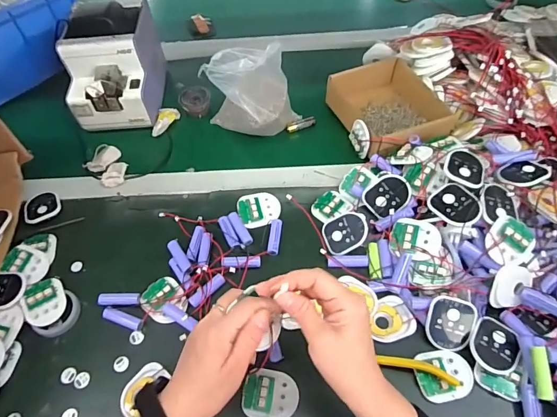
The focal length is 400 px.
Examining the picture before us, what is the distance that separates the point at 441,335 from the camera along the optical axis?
458 mm

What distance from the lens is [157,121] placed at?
0.657 metres

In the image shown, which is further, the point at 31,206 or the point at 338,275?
the point at 31,206

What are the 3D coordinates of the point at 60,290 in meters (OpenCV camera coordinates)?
(-0.272, 0.103, 0.491)

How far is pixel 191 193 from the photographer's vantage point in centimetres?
58.3

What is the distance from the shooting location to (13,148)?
1.826ft

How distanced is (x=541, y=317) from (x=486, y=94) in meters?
0.322

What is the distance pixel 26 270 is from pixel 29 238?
0.058 meters

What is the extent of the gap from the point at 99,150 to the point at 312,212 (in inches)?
13.89

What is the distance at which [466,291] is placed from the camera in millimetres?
477

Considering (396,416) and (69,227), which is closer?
(396,416)

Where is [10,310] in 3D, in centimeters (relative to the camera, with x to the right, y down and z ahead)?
(-32.5, 12.4, 47.4)

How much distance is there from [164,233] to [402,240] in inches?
12.16

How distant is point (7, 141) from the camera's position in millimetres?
549

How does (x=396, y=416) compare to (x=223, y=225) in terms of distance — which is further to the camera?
(x=223, y=225)

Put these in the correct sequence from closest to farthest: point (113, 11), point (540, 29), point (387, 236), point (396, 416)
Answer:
point (396, 416), point (387, 236), point (113, 11), point (540, 29)

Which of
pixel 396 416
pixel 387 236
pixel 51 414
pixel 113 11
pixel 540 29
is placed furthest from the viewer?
pixel 540 29

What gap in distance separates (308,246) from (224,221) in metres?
0.116

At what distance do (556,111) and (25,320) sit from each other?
754mm

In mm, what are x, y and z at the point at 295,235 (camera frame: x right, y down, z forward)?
(22, 36, 546)

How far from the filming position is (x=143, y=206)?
0.573 meters

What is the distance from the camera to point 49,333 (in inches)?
18.66

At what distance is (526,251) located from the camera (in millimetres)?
478
